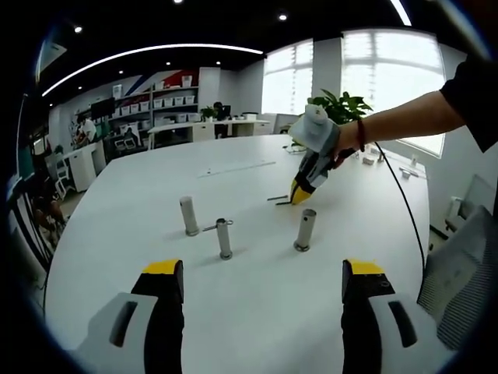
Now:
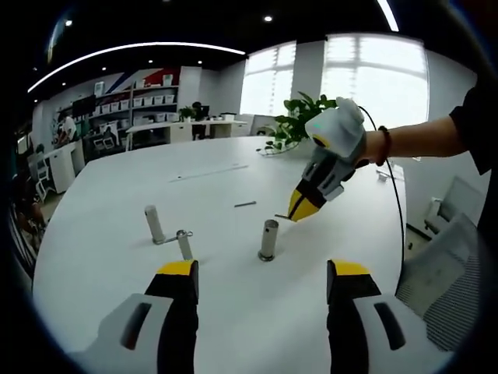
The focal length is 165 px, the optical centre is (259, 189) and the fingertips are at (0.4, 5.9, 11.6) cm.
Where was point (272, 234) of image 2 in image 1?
[310, 223]
